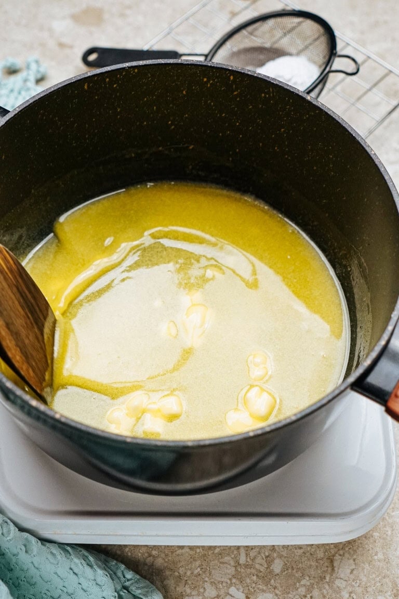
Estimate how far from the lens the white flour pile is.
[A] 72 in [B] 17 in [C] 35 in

[C]

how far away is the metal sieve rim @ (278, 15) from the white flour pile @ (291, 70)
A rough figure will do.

3 in

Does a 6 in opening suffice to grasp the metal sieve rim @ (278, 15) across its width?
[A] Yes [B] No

[A]

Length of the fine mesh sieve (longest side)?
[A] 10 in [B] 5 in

[A]

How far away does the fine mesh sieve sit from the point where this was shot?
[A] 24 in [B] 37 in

[B]

